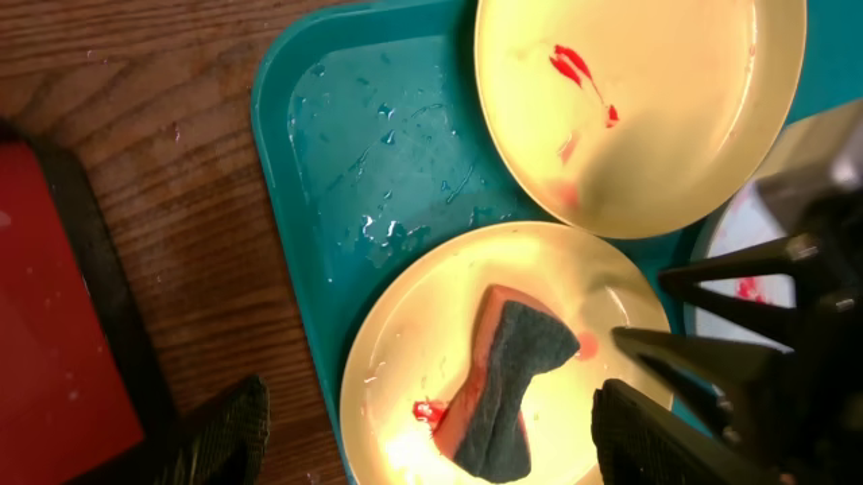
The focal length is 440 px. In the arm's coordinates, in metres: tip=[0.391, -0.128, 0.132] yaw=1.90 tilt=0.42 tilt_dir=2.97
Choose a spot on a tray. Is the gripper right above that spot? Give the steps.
Tray: pixel (387, 177)
Where the gripper would land: (376, 284)
Error right in the picture ≈ 0.005 m
Error up in the picture ≈ 0.056 m
Picture right, in the arm's axes = (cos(yaw), sin(yaw)) = (cos(1.90), sin(1.90)) = (-0.323, 0.946)
Picture up, in the arm's axes = (-sin(yaw), cos(yaw)) = (-0.946, -0.323)
Move = error right × picture right + error up × picture up = 0.005 × (-0.323, 0.946) + 0.056 × (-0.946, -0.323) = (-0.055, -0.013) m
New position = tip + move = (0.391, -0.128) + (-0.055, -0.013) = (0.336, -0.141) m
Distance to move = √((-0.055)² + (-0.013)²) = 0.057 m
Lined up (within 0.02 m)? 0.057 ≥ 0.02, so no
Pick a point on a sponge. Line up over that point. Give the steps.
Sponge: pixel (526, 342)
Where the gripper would land: (376, 284)
Error right in the picture ≈ 0.071 m
Error up in the picture ≈ -0.025 m
Picture right, in the arm's axes = (cos(yaw), sin(yaw)) = (cos(1.90), sin(1.90)) = (-0.323, 0.946)
Picture up, in the arm's axes = (-sin(yaw), cos(yaw)) = (-0.946, -0.323)
Move = error right × picture right + error up × picture up = 0.071 × (-0.323, 0.946) + (-0.025) × (-0.946, -0.323) = (0.001, 0.075) m
New position = tip + move = (0.391, -0.128) + (0.001, 0.075) = (0.392, -0.053) m
Distance to move = √(0.001² + 0.075²) = 0.075 m
Already lined up (within 0.02 m)? 0.075 ≥ 0.02, so no
